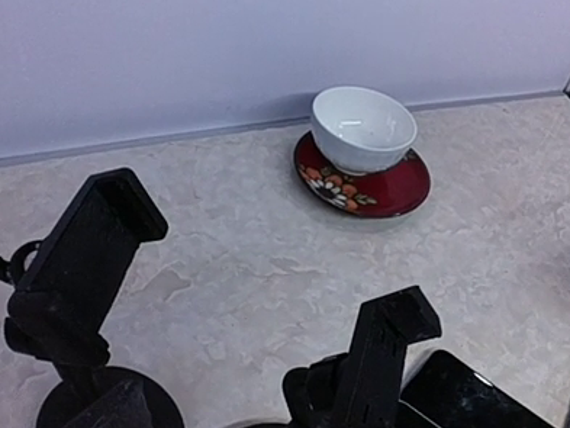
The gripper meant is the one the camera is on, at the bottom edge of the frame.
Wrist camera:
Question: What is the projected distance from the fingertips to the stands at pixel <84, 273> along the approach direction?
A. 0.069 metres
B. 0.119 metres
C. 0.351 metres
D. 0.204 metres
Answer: A.

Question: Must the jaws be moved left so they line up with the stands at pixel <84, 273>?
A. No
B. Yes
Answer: B.

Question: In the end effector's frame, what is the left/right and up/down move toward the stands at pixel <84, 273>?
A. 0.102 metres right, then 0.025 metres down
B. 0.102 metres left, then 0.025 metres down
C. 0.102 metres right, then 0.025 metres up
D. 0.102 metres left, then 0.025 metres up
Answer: B.

